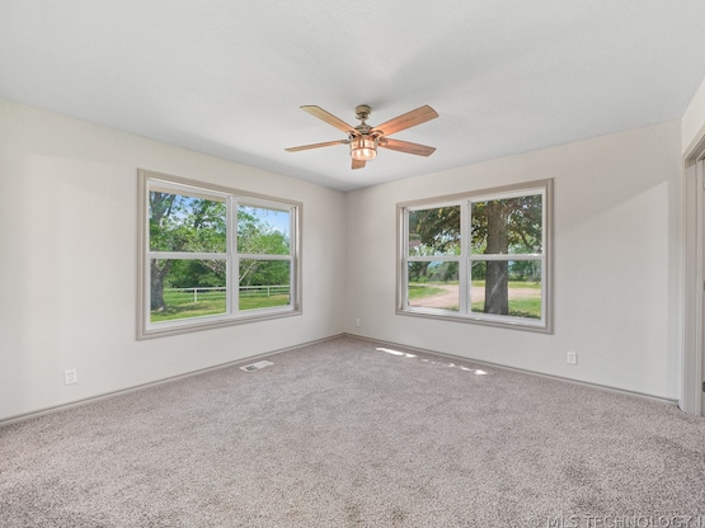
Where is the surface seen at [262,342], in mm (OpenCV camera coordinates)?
(-1122, 981, 4269)

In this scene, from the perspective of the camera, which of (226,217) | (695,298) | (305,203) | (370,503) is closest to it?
(370,503)

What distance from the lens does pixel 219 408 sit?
2.79 m

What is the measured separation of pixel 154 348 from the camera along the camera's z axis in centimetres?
334

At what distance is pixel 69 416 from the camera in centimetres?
266

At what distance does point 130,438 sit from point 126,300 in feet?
4.37

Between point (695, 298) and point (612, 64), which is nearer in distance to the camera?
point (612, 64)

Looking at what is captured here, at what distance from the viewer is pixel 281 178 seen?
4.48m

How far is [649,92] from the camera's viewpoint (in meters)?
2.24

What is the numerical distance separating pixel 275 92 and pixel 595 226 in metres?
3.06

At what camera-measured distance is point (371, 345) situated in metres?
4.76

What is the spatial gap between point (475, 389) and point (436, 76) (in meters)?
2.64

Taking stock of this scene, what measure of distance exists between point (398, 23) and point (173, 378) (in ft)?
11.7

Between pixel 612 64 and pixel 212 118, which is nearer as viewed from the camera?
pixel 612 64

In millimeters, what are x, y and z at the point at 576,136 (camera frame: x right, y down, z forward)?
(2102, -1197, 3049)

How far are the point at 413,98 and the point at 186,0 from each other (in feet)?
4.71

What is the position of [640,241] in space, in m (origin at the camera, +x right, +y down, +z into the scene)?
(2.54, -0.20, 2.84)

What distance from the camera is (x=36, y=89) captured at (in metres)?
2.40

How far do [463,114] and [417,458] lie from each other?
98.4 inches

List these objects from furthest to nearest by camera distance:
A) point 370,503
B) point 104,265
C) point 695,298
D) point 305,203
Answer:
point 305,203 > point 104,265 > point 695,298 > point 370,503

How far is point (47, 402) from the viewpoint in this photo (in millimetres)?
2725

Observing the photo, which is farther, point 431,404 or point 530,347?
point 530,347

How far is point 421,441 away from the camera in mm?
2208
